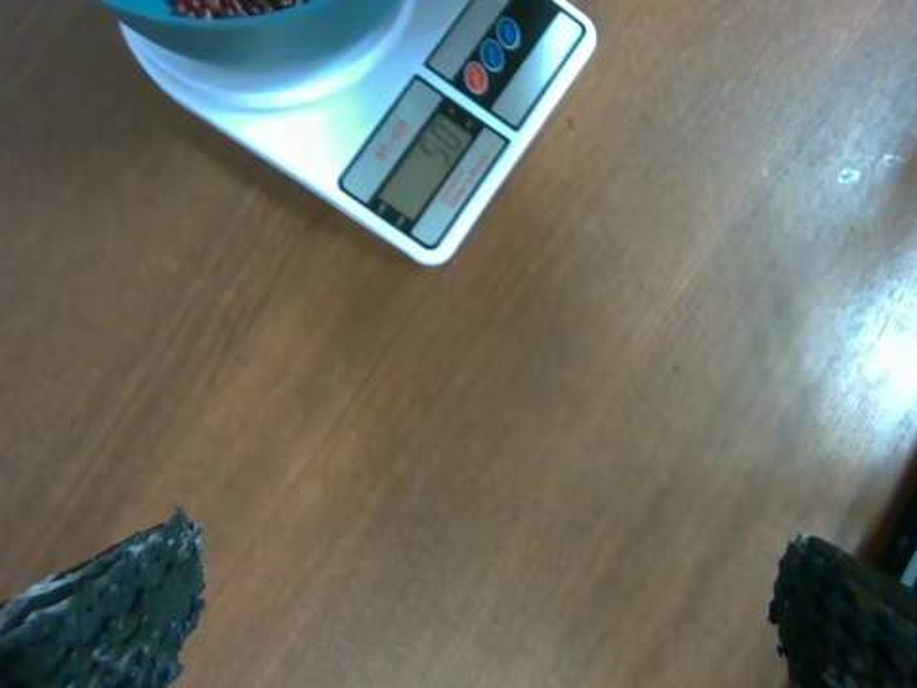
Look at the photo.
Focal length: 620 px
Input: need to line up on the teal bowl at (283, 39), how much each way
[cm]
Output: left 8.2 / up 7.3
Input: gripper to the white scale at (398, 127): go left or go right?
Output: left
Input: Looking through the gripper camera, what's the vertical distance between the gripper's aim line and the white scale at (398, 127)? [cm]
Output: up 3.5
